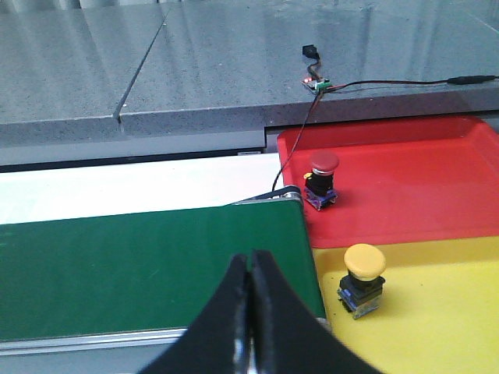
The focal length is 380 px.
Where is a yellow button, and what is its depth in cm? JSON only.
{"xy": [364, 260], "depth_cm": 35.7}
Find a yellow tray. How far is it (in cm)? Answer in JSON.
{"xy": [433, 323], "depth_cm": 38.2}
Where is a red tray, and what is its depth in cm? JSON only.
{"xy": [416, 179], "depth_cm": 54.9}
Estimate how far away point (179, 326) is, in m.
0.330
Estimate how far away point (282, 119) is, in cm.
58.2
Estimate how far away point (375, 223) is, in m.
0.490
